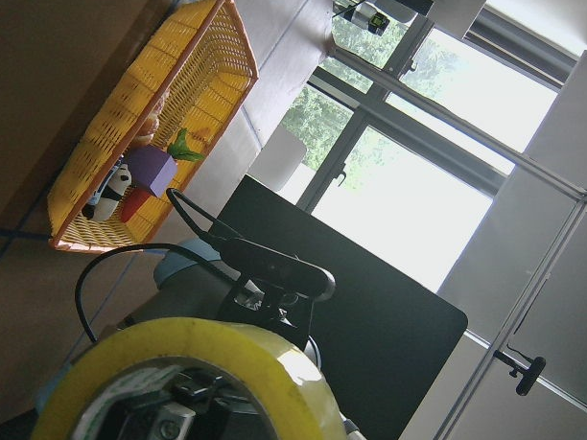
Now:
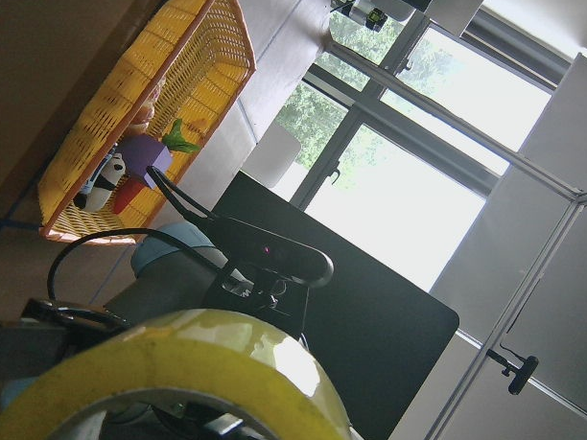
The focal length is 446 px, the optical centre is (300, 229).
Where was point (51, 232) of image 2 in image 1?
[60, 243]
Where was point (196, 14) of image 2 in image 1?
[197, 28]
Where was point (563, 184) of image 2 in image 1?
[569, 184]
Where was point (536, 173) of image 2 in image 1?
[541, 173]
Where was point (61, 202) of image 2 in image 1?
[70, 214]
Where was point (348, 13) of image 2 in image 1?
[350, 18]
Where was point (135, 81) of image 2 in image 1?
[140, 94]
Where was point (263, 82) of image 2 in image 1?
[266, 89]
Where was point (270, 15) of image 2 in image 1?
[271, 24]
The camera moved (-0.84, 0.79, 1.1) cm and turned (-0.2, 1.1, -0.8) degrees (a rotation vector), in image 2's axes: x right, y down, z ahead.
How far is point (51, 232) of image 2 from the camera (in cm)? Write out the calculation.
Match in image 1: (60, 243)
Lens distortion: small
Corrected for the turn = (60, 243) rotated by (0.2, -1.1, 0.8) degrees = (49, 238)
Shift in y = 238 - 232 = 6 px, too small to triangulate
Depth ≈ 55.8 cm
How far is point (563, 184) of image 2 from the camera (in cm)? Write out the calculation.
Match in image 1: (569, 184)
Lens distortion: small
Corrected for the turn = (569, 184) rotated by (0.2, -1.1, 0.8) degrees = (558, 187)
Shift in x = 558 - 563 = -5 px, too small to triangulate
Depth ≈ 131.3 cm
